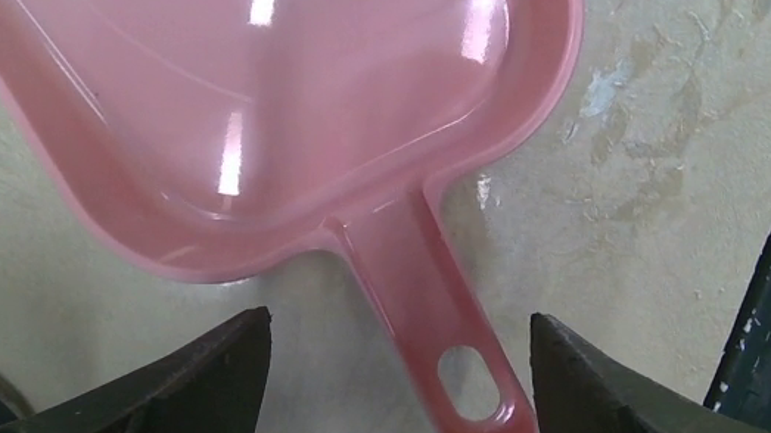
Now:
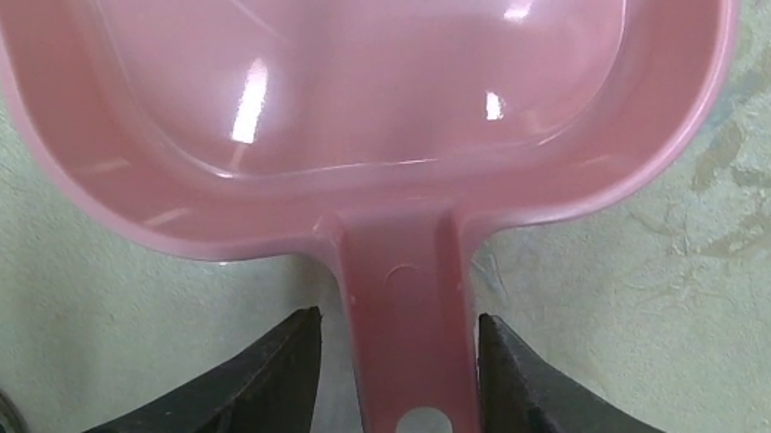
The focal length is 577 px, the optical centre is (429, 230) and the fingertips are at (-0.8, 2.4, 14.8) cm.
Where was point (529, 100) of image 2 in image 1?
[454, 90]
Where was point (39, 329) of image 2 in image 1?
[46, 328]
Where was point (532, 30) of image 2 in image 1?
[443, 41]
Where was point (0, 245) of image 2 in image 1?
[13, 256]
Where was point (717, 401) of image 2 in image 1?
[646, 352]
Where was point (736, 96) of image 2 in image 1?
[615, 83]
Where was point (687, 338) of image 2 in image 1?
[610, 295]
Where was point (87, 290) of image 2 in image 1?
[87, 291]
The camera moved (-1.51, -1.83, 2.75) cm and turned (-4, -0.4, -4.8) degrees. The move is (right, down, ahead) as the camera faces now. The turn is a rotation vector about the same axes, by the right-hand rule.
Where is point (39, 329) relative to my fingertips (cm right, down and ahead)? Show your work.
Match in image 1: (46, 328)
Lens distortion: small
Corrected for the turn = (46, 328) rotated by (4, 0.4, 4.8) degrees = (49, 255)
Disparity in y = 255 - 329 = -74 px
Pixels from centre = 255 - 230 = 25 px
Depth = (focal length * move down - pixels from centre * move ahead) / disparity = (577 * (-1.83) - 25 * 2.75) / (-74) = (-1055.91 - 68.75) / (-74) = -1124.66 / (-74) = 15.2 cm
Right of the camera ~ -10.4 cm
Down from the camera ~ 2.7 cm
From the fingertips = (right, down, depth) - fingertips = (-10.4, 2.7, 15.2) - (-0.8, 2.4, 14.8) = (-9.6, 0.3, 0.4) cm
Between the fingers? no
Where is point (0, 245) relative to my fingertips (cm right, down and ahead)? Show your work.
Match in image 1: (13, 256)
Lens distortion: small
Corrected for the turn = (13, 256) rotated by (4, 0.4, 4.8) degrees = (19, 181)
Disparity in y = 181 - 245 = -64 px
Pixels from centre = 181 - 230 = -49 px
Depth = (focal length * move down - pixels from centre * move ahead) / disparity = (577 * (-1.83) - (-49) * 2.75) / (-64) = (-1055.91 - (-134.75)) / (-64) = -921.16 / (-64) = 14.4 cm
Right of the camera ~ -10.9 cm
Down from the camera ~ 0.4 cm
From the fingertips = (right, down, depth) - fingertips = (-10.9, 0.4, 14.4) - (-0.8, 2.4, 14.8) = (-10.1, -2.0, -0.4) cm
Between the fingers? no
